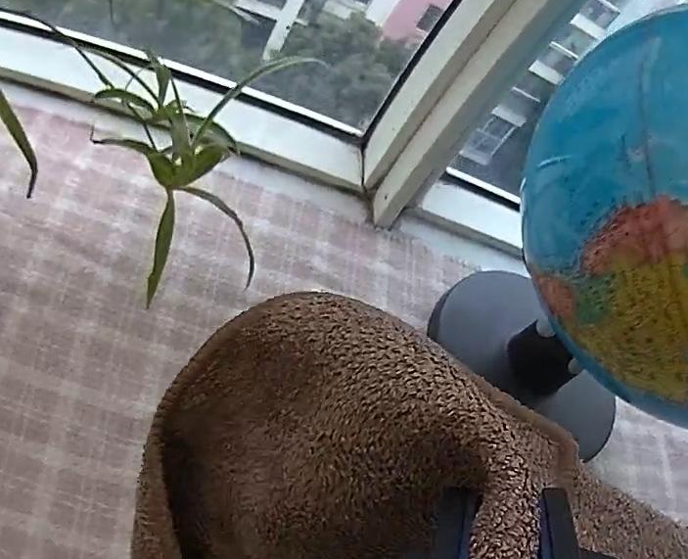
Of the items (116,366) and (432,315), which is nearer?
(116,366)

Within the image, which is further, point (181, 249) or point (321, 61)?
point (321, 61)

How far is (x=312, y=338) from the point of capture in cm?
14.5

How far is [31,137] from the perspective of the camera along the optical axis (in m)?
0.394

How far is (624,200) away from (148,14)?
1.194ft

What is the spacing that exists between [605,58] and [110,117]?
0.348 meters

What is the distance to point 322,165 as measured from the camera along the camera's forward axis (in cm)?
46.6

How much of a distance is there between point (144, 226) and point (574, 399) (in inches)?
13.49

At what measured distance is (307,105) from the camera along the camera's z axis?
18.51 inches

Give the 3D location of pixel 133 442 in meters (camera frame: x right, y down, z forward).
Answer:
(-0.121, 0.085, 0.313)

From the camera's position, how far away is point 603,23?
0.348 metres

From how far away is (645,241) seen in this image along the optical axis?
0.706 feet

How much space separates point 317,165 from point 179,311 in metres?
0.164

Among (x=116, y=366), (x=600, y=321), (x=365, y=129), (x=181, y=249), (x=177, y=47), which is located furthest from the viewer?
(x=365, y=129)

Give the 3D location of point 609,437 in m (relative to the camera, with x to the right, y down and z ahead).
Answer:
(0.214, 0.129, 0.445)

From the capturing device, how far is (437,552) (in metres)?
0.091

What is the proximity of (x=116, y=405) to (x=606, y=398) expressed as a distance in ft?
1.207

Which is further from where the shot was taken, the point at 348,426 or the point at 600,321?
the point at 600,321

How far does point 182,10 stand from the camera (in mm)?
405

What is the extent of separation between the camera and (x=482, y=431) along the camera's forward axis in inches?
4.79

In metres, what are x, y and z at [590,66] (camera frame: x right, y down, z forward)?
(0.114, -0.108, 0.265)

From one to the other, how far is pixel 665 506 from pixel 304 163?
409 millimetres

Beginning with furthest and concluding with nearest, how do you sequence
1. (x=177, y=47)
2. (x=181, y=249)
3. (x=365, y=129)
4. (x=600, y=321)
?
1. (x=365, y=129)
2. (x=177, y=47)
3. (x=181, y=249)
4. (x=600, y=321)
